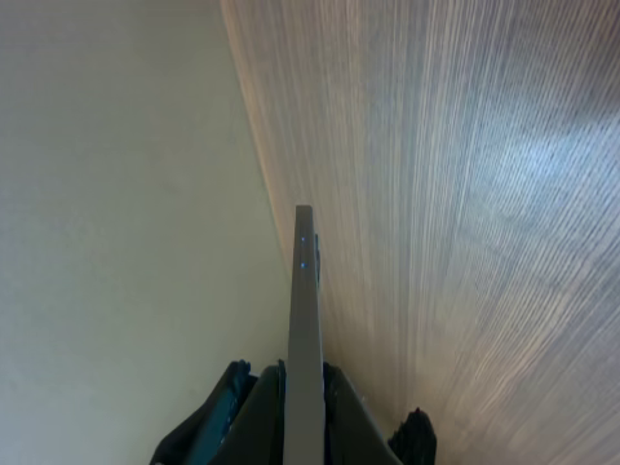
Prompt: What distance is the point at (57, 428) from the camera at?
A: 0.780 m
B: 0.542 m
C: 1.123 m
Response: B

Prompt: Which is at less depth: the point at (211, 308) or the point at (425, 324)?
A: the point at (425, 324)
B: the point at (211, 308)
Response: A

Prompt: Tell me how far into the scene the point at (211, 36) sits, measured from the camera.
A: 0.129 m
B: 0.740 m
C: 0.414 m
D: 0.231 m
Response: C

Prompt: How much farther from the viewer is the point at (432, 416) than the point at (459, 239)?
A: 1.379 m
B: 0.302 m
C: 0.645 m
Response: B

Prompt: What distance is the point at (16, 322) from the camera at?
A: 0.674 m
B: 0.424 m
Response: B

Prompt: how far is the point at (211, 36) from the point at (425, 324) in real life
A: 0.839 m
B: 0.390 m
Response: B

